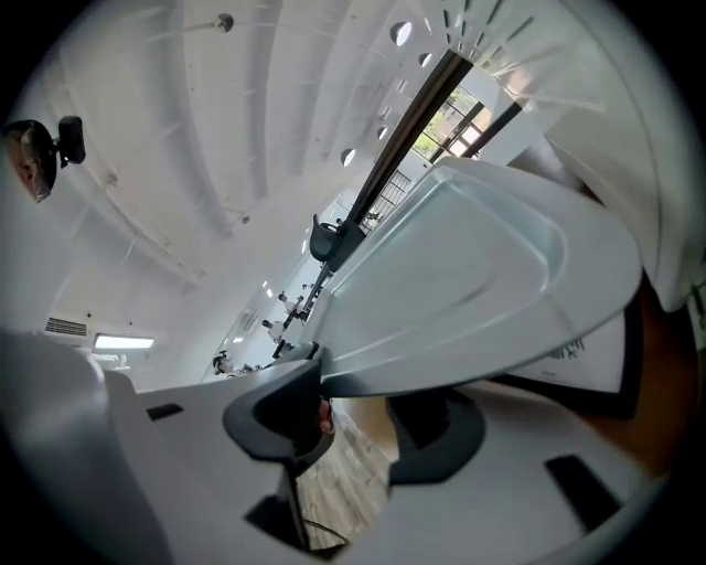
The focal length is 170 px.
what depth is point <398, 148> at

approx. 0.453 m

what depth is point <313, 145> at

approx. 3.760 m

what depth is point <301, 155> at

approx. 3.717 m

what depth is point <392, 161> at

approx. 0.503 m

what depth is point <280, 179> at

approx. 3.736 m

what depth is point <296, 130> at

approx. 3.043 m

